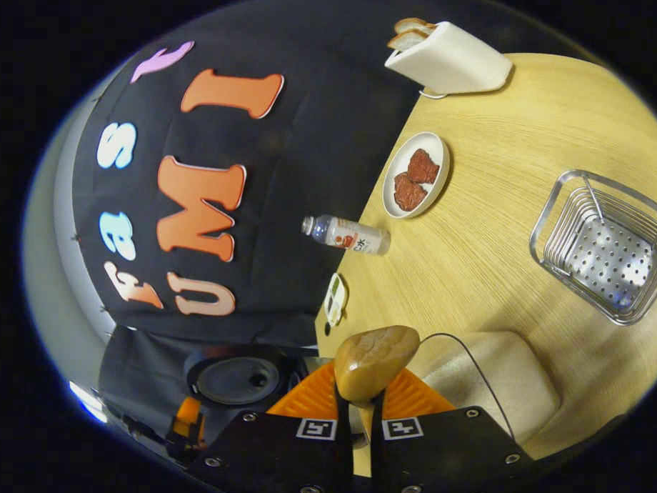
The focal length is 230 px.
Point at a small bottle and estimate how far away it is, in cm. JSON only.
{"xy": [348, 235], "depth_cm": 46.6}
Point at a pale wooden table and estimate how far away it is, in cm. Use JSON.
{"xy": [492, 228], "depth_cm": 27.0}
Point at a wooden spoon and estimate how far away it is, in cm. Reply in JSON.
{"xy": [376, 361], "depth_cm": 8.5}
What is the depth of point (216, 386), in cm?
33.4
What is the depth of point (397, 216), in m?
0.468
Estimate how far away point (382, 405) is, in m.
0.083
